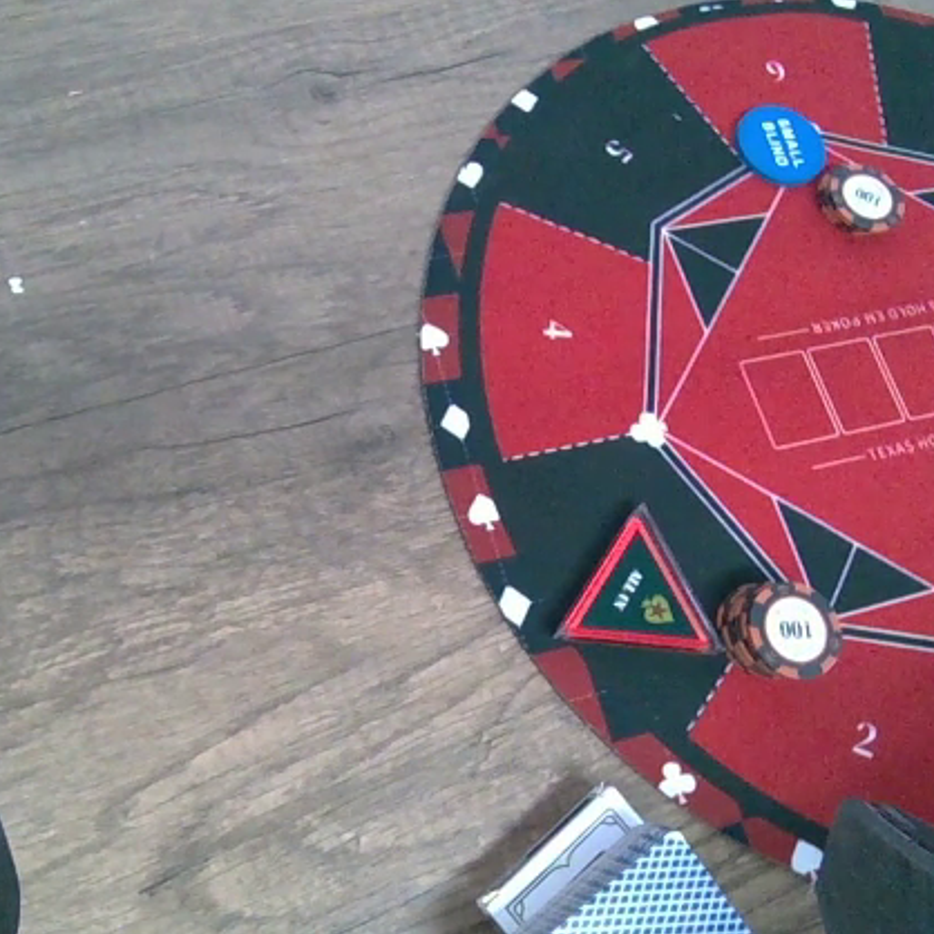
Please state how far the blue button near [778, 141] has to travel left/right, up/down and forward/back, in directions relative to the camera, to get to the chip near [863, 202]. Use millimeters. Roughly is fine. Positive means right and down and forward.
37, 37, -15

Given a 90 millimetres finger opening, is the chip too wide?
no

